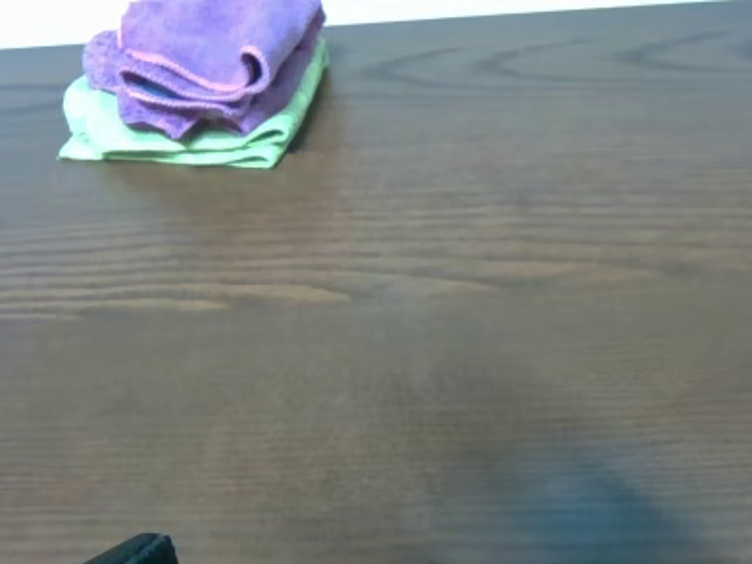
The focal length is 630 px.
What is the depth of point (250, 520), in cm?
23.7
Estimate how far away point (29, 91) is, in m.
0.484
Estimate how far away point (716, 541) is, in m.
0.226
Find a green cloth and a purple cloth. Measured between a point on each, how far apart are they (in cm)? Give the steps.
Green cloth: at (102, 137), depth ≈ 39.9 cm
Purple cloth: at (222, 41), depth ≈ 36.1 cm
Gap across the image ≈ 10.1 cm
Depth gap = 39.9 − 36.1 = 3.8 cm
Straight-line distance = √(gap across the image² + depth gap²) = √(10.1² + 3.8²) = 10.8 cm
